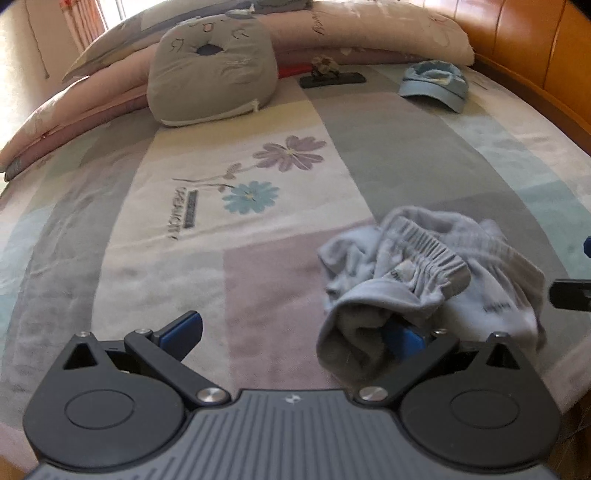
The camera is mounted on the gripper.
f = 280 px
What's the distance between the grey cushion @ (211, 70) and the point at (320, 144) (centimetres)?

32.2 centimetres.

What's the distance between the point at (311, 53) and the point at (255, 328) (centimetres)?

76.0 centimetres.

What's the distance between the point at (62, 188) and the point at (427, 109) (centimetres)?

84.1 centimetres.

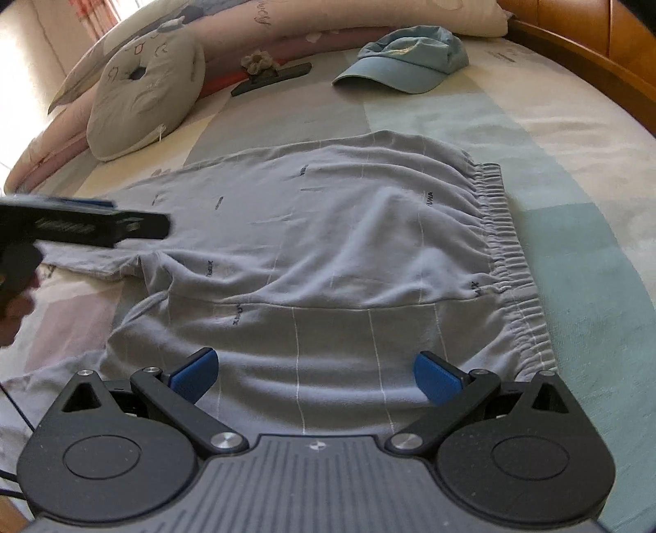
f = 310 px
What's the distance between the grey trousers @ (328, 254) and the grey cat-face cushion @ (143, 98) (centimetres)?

54.1 centimetres.

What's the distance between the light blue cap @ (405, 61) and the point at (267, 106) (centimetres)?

21.8 centimetres.

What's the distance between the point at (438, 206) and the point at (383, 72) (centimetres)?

26.4 centimetres.

